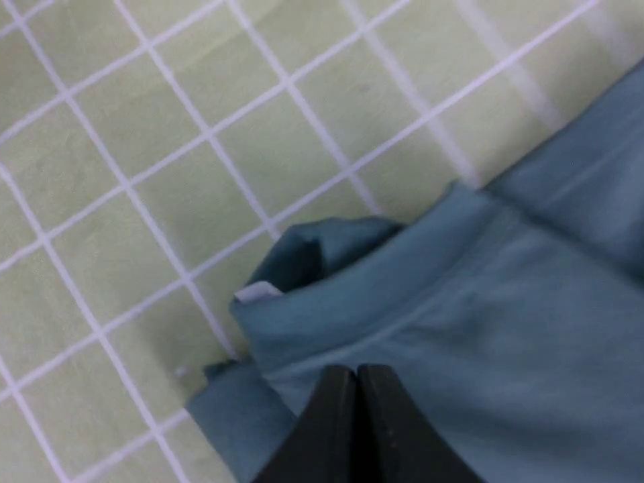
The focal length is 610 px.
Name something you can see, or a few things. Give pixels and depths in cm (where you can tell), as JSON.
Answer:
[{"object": "pale green checked cloth", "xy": [62, 168], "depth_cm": 28.4}, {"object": "small white label", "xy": [259, 292]}]

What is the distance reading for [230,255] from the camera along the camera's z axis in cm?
27.4

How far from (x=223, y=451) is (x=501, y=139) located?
0.601 ft

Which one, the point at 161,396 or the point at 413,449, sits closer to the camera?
the point at 413,449

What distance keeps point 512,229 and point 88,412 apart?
194 mm

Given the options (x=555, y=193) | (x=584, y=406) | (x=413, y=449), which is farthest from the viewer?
(x=555, y=193)

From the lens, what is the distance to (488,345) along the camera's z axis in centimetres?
23.5

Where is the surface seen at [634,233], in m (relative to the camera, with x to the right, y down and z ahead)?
(0.133, -0.003, 0.257)

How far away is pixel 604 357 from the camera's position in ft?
0.77

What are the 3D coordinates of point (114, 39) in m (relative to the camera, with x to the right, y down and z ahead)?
(-0.099, -0.097, 0.297)

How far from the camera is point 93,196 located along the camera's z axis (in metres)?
0.28

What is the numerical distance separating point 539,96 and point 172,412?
218mm

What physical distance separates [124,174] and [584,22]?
22.7cm

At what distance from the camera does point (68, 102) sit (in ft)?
0.96

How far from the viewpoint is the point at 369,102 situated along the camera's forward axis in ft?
0.94

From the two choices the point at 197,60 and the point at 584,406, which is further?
the point at 197,60

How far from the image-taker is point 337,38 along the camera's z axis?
0.961 feet

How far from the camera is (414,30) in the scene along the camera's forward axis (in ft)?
0.96
